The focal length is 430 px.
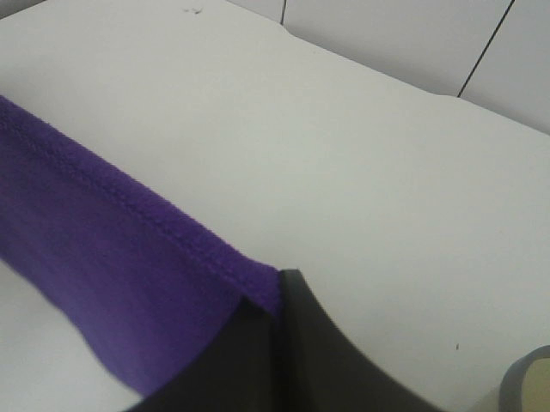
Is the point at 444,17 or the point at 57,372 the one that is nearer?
the point at 57,372

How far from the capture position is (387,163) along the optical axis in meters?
0.537

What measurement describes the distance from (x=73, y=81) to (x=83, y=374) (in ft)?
1.262

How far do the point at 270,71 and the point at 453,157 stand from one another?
0.286 meters

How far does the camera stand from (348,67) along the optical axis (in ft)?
2.186

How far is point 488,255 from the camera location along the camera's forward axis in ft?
1.511

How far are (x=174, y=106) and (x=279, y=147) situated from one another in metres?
0.152

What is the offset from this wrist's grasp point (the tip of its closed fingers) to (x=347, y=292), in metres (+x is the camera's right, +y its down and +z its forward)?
(0.070, 0.067, 0.297)

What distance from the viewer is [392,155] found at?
0.547 metres

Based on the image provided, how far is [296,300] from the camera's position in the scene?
3.84 inches

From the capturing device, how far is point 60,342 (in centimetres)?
37.9

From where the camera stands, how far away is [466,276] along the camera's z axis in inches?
17.32

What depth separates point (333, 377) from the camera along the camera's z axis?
0.070 meters

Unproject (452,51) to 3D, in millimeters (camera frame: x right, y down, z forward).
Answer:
(243, -193, 595)

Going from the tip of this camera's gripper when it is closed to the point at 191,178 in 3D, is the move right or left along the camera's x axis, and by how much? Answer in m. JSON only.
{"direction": "left", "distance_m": 0.097}

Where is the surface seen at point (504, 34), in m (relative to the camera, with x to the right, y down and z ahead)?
(0.287, -0.196, 0.543)

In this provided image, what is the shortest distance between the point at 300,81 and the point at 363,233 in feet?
0.903

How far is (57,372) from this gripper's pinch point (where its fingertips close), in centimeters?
32.5

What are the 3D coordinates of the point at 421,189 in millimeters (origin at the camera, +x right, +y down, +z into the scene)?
(175, -2, 515)

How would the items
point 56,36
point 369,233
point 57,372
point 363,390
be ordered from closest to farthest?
point 363,390, point 57,372, point 369,233, point 56,36

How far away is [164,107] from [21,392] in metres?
0.353

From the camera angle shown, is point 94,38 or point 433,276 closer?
point 433,276

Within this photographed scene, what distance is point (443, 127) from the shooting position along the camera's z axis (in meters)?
0.595

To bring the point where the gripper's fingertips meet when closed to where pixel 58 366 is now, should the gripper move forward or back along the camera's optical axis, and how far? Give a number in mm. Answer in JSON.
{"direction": "forward", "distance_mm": 244}

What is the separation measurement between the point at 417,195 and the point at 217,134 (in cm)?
25.6

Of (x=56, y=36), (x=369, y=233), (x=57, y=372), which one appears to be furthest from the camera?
(x=56, y=36)

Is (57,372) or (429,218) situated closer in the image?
(57,372)
